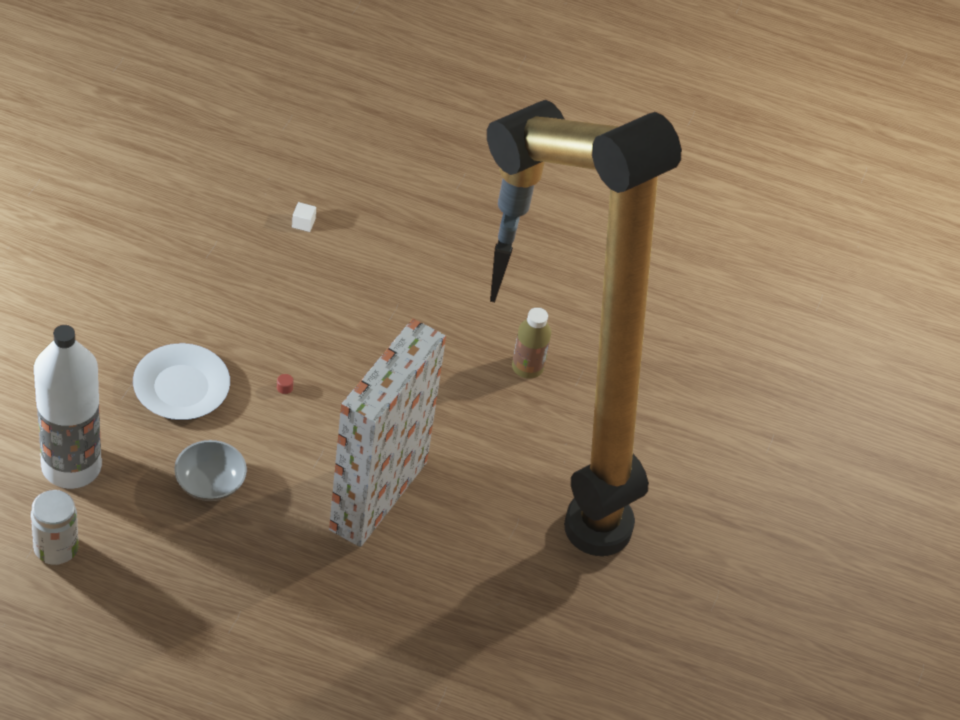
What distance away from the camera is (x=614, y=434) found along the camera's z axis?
3.211 meters

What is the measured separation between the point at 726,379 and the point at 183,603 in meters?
0.951

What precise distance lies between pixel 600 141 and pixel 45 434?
0.956 metres

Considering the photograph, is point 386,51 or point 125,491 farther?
point 386,51

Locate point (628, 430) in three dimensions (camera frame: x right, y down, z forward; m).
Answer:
(0.210, 0.100, 3.214)

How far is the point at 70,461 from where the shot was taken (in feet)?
10.852

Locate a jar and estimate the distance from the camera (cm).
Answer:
(54, 527), 320.0 cm

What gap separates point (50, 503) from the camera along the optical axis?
3212mm

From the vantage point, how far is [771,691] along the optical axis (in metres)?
3.272

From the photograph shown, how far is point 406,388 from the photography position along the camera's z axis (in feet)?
10.395

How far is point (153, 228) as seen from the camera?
3.694 m

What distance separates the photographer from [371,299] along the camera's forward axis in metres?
3.649

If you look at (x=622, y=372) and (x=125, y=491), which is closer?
(x=622, y=372)

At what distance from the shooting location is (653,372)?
3.618 metres

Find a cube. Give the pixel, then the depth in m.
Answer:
[304, 217], 3.703 m

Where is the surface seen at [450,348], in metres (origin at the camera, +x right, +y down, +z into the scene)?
(-0.047, -0.018, 3.604)

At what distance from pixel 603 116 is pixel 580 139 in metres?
1.025

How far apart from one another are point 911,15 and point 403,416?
5.012 ft

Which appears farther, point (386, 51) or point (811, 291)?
point (386, 51)
